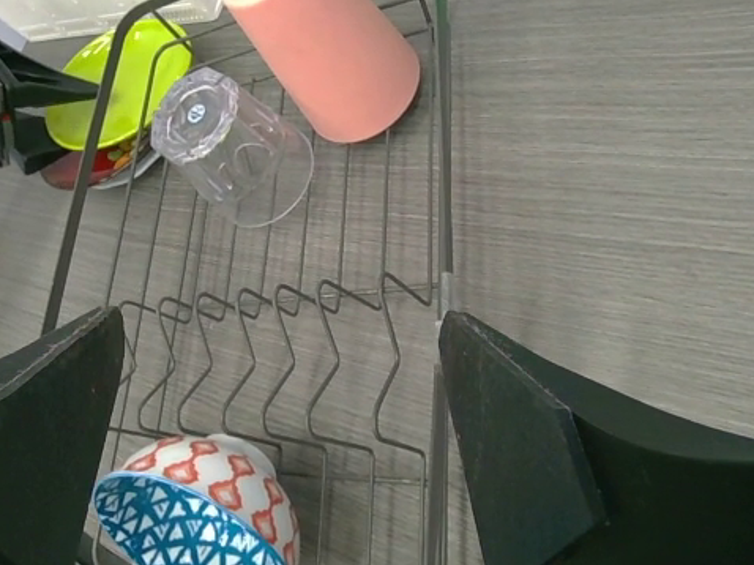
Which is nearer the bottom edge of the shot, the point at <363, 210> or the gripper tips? The gripper tips
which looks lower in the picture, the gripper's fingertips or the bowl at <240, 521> The bowl at <240, 521>
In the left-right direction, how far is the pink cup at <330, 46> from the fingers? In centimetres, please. 2.5 centimetres right
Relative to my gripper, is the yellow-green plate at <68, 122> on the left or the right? Left
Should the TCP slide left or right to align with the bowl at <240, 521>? Left
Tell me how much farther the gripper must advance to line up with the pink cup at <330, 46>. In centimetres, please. 23.5 centimetres
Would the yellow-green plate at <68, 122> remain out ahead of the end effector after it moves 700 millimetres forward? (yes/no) No
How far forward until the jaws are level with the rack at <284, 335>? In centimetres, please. 14.4 centimetres
